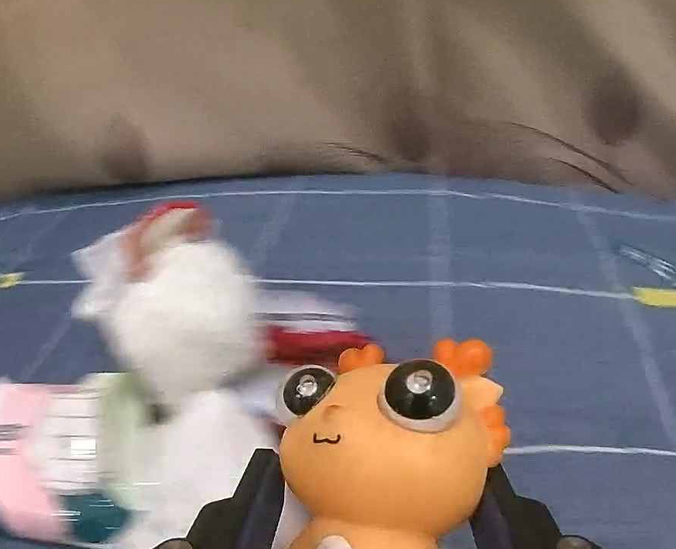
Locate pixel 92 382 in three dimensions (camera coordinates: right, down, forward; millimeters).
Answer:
(-104, 42, 176)

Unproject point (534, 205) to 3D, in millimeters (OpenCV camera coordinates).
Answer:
(158, -60, 359)

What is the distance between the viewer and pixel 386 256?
1.014ft

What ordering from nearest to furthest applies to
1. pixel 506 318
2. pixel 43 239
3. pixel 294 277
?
pixel 506 318 < pixel 294 277 < pixel 43 239

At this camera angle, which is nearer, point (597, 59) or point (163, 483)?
point (163, 483)

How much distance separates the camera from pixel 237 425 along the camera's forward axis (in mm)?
169

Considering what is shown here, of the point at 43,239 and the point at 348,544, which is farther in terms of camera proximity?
the point at 43,239

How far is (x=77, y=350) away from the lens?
25.9cm

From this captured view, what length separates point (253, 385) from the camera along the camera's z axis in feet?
0.637

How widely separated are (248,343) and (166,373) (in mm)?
35

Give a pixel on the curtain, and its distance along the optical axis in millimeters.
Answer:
(377, 50), 342 millimeters

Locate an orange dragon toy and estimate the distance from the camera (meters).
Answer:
(377,508), 0.082 meters

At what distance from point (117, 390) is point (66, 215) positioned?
0.327 m

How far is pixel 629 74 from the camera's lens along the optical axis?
0.319 metres

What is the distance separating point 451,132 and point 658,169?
0.204 metres

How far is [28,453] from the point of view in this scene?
0.156 metres

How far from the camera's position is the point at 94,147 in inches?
16.24

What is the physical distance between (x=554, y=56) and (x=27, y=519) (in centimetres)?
45.8

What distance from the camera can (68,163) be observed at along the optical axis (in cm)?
42.8
